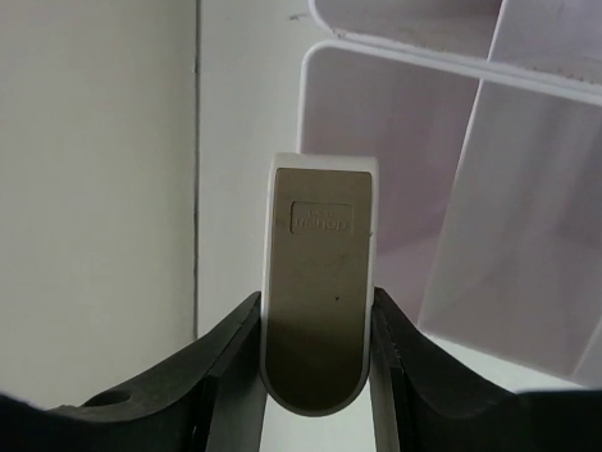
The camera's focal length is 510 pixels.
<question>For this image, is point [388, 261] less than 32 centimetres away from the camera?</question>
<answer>Yes</answer>
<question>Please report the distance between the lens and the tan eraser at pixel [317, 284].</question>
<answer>About 12.2 centimetres</answer>
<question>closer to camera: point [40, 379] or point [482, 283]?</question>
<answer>Point [482, 283]</answer>
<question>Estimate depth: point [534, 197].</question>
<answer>About 21.3 centimetres</answer>
